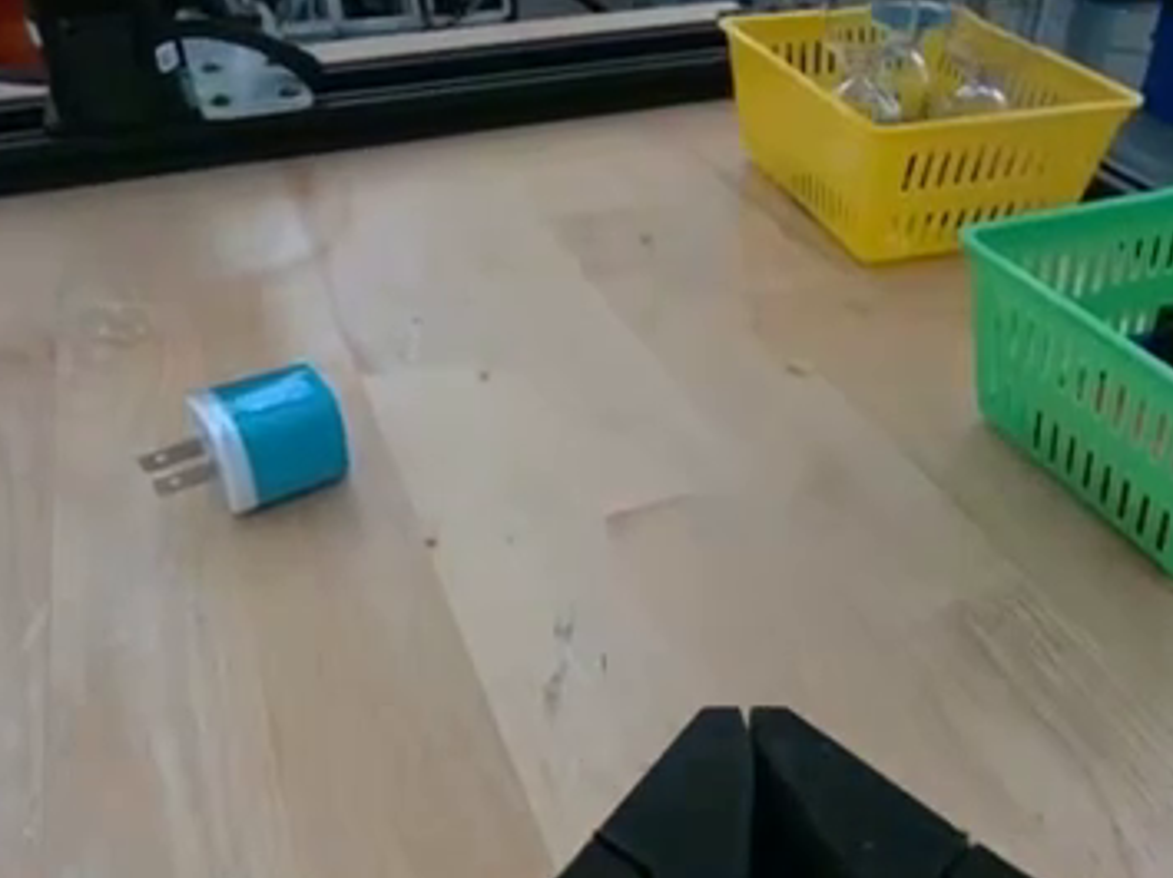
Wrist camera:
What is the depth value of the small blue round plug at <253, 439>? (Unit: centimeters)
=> Approx. 28.2 cm
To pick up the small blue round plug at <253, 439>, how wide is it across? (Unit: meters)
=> Approx. 0.036 m
